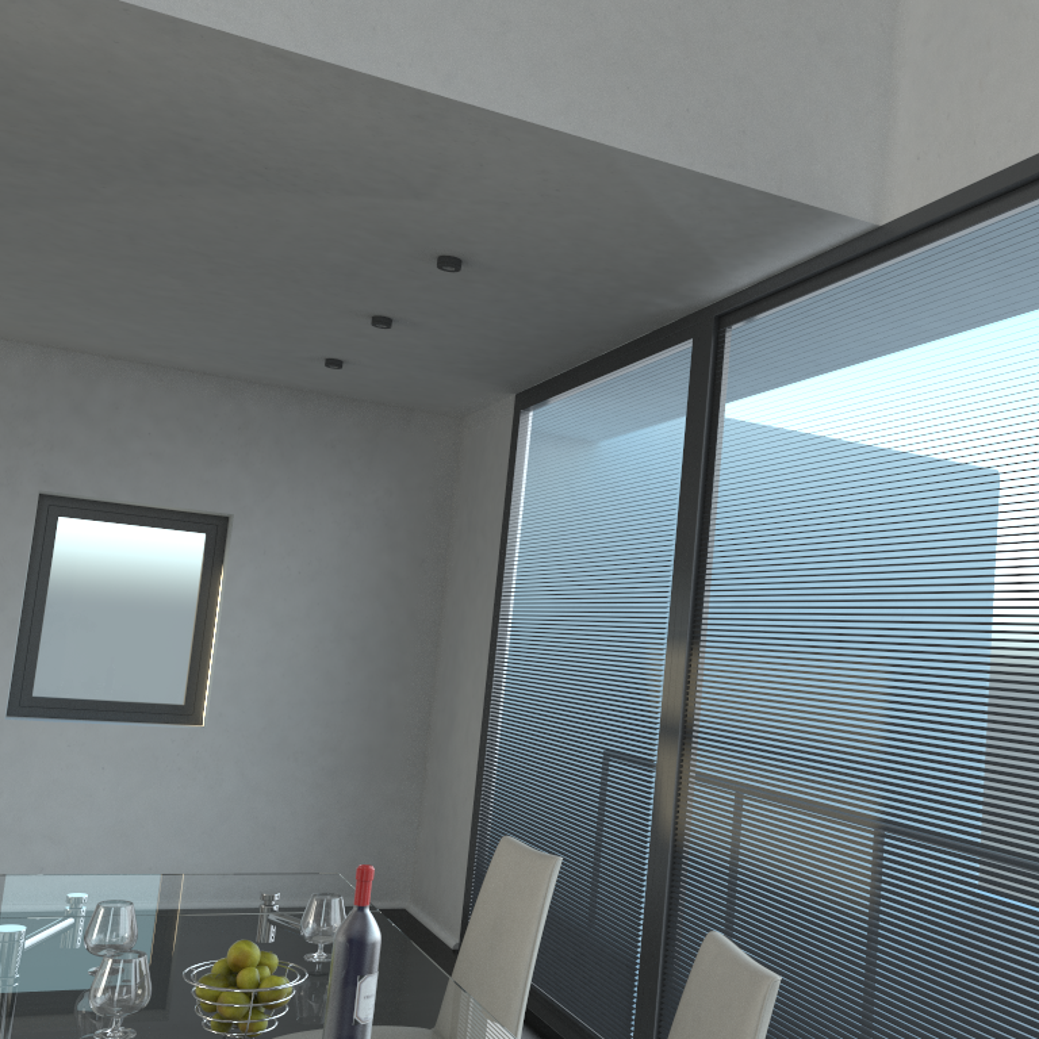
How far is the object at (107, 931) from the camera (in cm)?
239.5
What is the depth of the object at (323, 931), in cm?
262.9
